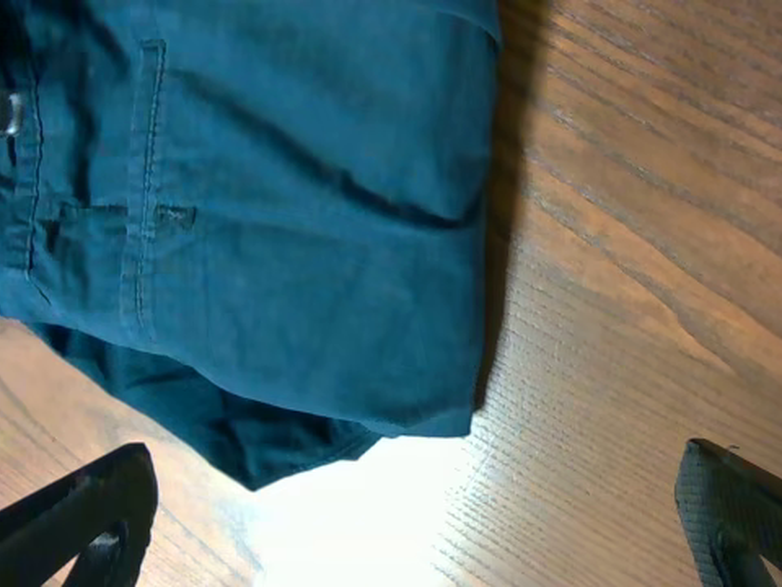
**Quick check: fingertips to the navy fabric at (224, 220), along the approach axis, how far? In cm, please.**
14.6 cm

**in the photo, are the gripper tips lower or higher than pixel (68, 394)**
Lower

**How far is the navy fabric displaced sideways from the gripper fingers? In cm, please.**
Left by 8.2 cm

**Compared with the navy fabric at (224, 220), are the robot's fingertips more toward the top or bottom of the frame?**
Bottom

